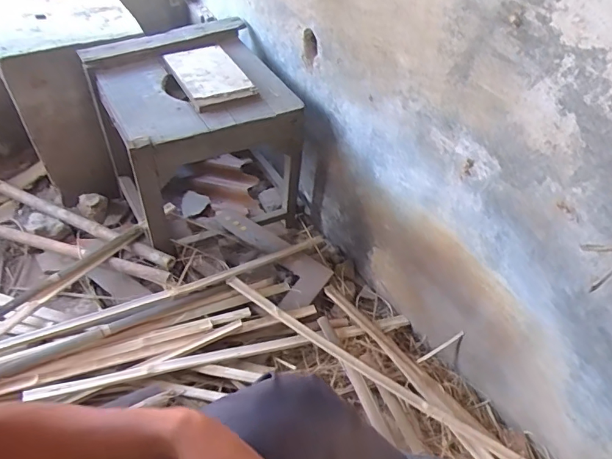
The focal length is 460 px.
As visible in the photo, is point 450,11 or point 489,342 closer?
point 450,11

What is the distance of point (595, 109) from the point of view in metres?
0.58

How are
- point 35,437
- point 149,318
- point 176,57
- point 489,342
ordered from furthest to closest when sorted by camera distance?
point 176,57 > point 149,318 > point 489,342 > point 35,437

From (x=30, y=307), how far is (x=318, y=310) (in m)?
0.67

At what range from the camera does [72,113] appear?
1.26 m

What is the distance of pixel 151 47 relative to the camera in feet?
3.98

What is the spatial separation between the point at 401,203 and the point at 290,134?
12.78 inches

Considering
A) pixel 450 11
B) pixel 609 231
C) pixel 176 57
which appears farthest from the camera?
pixel 176 57

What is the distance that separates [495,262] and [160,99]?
0.83 m

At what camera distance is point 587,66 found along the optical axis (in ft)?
1.89

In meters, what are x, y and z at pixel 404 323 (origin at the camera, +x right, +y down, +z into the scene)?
(0.245, 0.235, 1.150)

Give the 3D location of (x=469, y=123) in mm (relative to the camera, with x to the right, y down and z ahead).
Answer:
(271, -175, 765)

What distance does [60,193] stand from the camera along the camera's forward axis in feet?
4.72

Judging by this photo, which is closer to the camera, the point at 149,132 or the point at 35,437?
the point at 35,437

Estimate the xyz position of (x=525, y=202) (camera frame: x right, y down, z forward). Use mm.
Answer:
(345, -43, 726)

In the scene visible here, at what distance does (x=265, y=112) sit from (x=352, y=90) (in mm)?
205

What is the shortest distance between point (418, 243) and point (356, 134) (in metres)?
0.28

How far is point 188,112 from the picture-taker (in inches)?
41.33

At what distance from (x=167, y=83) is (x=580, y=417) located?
1.12m

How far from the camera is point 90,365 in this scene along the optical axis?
986mm

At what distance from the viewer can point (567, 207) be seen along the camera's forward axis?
0.67 meters

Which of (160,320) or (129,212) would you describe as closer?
(160,320)

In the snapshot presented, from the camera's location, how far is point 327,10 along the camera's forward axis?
100.9 centimetres
